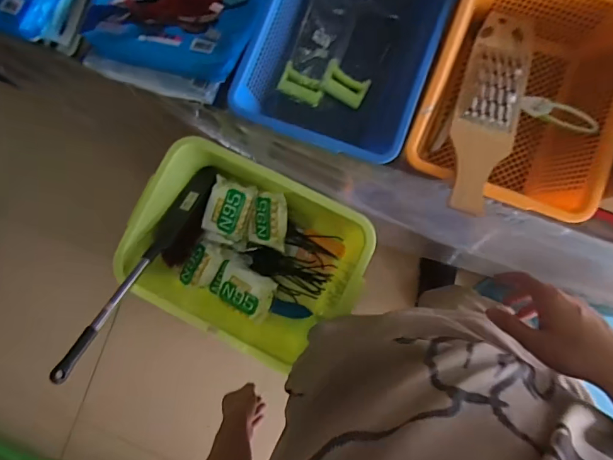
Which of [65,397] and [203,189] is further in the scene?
[65,397]

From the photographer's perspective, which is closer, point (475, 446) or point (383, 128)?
point (475, 446)

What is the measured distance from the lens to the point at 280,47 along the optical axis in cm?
75.9

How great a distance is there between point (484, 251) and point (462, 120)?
0.59 metres

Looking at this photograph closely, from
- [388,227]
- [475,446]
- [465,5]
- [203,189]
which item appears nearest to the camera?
[475,446]

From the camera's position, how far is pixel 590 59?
735mm

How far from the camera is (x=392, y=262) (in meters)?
1.51

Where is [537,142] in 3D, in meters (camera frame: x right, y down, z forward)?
(0.408, -0.155, 0.776)

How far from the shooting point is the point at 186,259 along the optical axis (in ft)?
3.45

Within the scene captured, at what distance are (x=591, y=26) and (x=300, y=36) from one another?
48.2 centimetres

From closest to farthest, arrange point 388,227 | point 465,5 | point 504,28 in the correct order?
1. point 465,5
2. point 504,28
3. point 388,227

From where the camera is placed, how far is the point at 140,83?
73.0 cm

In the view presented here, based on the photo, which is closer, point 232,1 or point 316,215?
point 232,1

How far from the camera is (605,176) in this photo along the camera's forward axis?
0.65m

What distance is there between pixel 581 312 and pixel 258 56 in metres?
0.59

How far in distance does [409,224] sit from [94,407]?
54.05 inches

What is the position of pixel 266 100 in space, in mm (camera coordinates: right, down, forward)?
(-76, -244, 784)

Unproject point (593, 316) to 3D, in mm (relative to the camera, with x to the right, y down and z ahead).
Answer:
(286, 86, 442)

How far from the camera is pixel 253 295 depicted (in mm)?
1045

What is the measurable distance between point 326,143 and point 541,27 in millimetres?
427

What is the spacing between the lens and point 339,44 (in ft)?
2.62

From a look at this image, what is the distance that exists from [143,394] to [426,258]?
125.8cm

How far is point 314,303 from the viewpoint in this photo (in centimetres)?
116.6
